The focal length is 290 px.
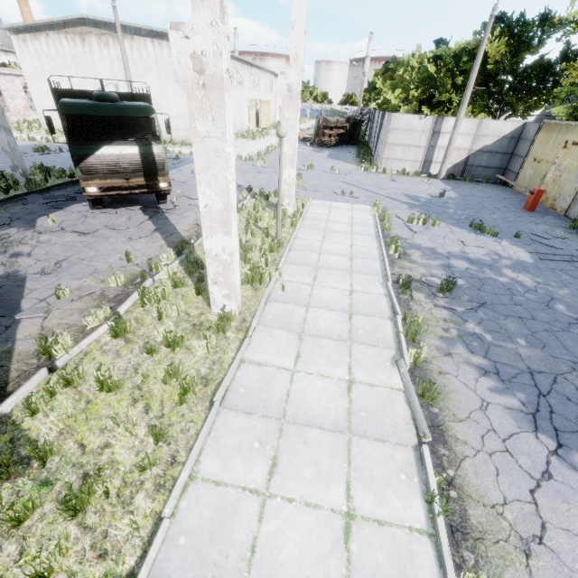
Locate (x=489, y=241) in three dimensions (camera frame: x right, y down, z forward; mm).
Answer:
(7598, -1801, 10977)

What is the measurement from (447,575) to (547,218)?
1672 cm

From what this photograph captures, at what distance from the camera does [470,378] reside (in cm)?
528

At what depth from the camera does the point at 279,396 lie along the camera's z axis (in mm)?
4738

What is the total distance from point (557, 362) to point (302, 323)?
5.12m

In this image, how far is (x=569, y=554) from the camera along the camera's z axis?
3223 mm

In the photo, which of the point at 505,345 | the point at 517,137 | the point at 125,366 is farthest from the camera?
the point at 517,137

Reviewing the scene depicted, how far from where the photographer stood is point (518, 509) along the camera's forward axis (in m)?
3.57

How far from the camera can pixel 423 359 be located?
18.1ft

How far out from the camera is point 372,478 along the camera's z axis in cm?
378

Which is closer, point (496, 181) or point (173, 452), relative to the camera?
point (173, 452)

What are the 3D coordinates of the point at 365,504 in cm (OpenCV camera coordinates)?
(93, 263, 353)

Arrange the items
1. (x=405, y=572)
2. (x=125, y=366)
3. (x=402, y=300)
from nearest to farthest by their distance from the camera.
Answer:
(x=405, y=572)
(x=125, y=366)
(x=402, y=300)

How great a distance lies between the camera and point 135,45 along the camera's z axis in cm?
2412

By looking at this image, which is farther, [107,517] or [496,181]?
[496,181]

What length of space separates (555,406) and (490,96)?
2294 cm

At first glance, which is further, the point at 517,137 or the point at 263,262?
the point at 517,137

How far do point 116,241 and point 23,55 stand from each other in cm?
3173

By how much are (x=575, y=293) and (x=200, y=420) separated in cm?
1023

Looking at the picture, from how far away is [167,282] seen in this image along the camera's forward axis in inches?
275

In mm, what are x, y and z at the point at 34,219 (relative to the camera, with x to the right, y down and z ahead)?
(-9147, -2486, 10398)

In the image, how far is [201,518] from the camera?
10.9 feet

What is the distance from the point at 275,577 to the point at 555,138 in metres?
22.5
